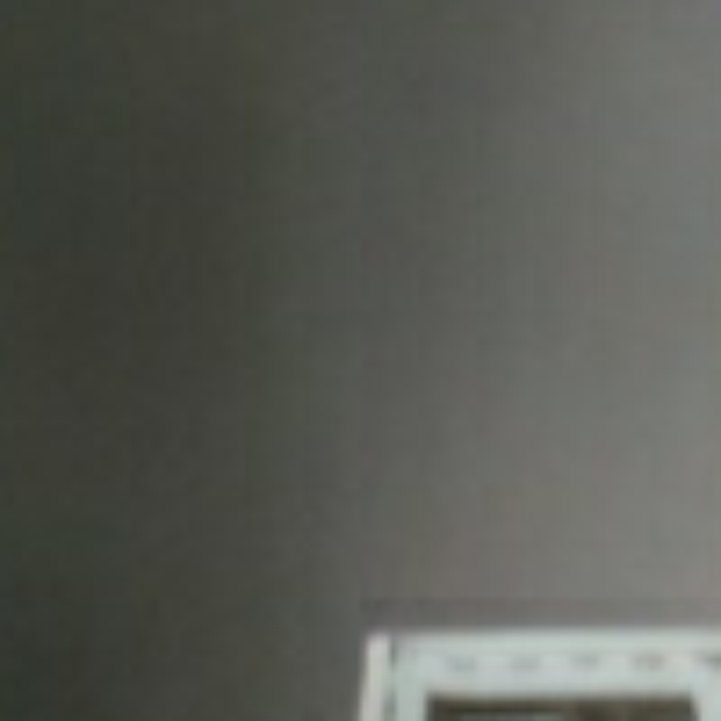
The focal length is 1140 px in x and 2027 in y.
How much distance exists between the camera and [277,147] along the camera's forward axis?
17.2cm

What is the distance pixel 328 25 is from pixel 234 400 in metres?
0.036

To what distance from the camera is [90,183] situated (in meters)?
0.175

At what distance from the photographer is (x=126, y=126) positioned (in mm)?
173

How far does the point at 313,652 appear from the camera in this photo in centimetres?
18.5

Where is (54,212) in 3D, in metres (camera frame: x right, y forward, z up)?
(-0.045, 0.176, 0.012)

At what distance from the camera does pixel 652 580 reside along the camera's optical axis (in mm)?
179

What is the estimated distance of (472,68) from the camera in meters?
0.168

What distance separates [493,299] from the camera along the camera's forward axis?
174 millimetres

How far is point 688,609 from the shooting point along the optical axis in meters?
0.180

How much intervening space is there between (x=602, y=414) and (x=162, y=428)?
68 millimetres

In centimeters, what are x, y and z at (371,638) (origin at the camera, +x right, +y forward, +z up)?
(0.2, 18.4, -2.5)

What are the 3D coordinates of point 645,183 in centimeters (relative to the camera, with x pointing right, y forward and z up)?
(4.3, 16.9, 1.5)

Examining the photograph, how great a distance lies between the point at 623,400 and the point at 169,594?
0.242 ft

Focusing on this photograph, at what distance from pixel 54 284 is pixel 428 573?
0.204 ft

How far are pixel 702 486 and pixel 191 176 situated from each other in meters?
0.084

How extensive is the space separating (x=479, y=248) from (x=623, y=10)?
29 mm

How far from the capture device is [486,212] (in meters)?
0.172
